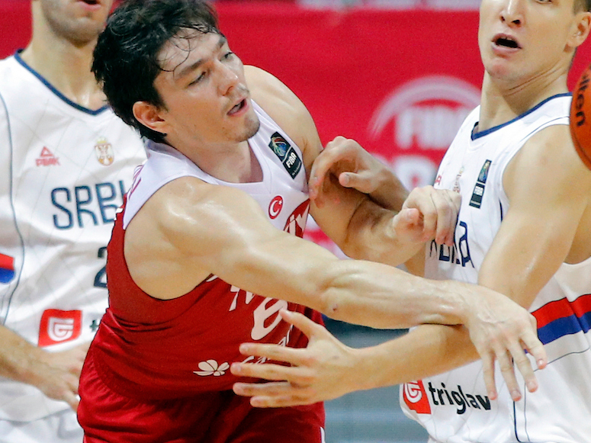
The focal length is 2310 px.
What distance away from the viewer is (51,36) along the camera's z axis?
9.92 meters

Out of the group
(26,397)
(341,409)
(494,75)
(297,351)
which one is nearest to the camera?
(297,351)

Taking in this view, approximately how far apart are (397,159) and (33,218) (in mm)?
4278

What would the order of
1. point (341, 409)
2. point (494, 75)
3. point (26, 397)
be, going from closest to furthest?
point (494, 75)
point (26, 397)
point (341, 409)

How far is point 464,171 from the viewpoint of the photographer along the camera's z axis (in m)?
7.68

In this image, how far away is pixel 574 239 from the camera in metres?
7.14

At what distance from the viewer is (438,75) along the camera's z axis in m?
13.6

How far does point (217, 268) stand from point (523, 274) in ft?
2.90

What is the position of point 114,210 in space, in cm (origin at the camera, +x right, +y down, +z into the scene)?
(-76, -5, 976)

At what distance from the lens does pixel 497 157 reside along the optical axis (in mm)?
7349

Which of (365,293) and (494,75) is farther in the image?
(494,75)

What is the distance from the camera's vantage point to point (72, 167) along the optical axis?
974cm

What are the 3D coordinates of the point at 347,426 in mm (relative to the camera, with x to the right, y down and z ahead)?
(276, 1093, 12326)

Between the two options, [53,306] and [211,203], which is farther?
[53,306]

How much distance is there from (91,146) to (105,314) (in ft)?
6.91

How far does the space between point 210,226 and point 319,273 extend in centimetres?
43

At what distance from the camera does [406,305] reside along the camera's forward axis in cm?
626

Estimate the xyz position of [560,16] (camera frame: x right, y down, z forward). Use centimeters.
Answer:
(87, -67, 755)

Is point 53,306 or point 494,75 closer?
point 494,75

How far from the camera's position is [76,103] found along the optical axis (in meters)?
9.89

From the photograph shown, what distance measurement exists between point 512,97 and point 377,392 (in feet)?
15.8

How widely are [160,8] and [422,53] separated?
651 cm

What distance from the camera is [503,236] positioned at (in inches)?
266
